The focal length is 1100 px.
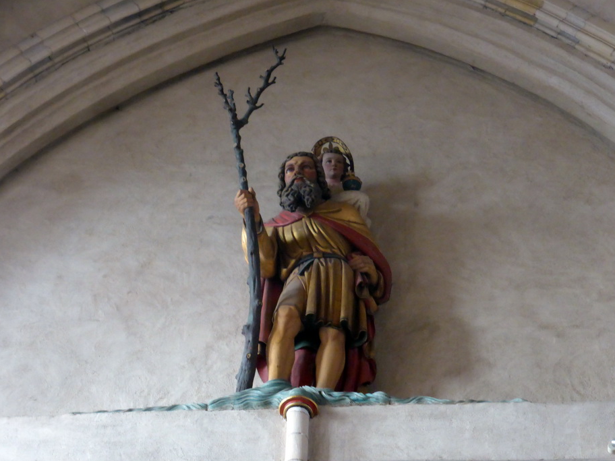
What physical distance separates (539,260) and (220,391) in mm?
2032

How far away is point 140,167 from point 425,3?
91.7 inches

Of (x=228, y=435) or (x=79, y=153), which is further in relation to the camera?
(x=79, y=153)

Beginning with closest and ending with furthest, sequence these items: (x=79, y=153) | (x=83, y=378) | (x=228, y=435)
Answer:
1. (x=228, y=435)
2. (x=83, y=378)
3. (x=79, y=153)

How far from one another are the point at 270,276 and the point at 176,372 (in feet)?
2.48

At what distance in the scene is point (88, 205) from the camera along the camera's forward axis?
7.26 metres

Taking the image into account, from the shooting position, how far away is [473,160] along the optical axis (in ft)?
23.5

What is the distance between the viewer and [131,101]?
7.94m

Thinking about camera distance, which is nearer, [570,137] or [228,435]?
[228,435]

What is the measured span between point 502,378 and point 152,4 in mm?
3759

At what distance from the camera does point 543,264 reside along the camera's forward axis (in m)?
6.46

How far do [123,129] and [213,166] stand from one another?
0.84 m

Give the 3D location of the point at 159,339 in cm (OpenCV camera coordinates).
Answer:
(-86, 63, 633)

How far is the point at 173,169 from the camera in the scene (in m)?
7.39

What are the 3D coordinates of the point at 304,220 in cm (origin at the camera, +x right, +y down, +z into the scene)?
(-2, -6, 624)

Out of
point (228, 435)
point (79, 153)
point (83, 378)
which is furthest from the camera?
point (79, 153)

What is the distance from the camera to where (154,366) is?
619cm

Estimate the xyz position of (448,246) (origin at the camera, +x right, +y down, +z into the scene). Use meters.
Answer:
(0.86, 0.10, 6.67)

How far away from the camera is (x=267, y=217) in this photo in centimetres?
700

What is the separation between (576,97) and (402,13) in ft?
4.70

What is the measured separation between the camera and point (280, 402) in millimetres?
4725

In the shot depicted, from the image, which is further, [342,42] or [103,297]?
[342,42]

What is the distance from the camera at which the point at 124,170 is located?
24.5 feet
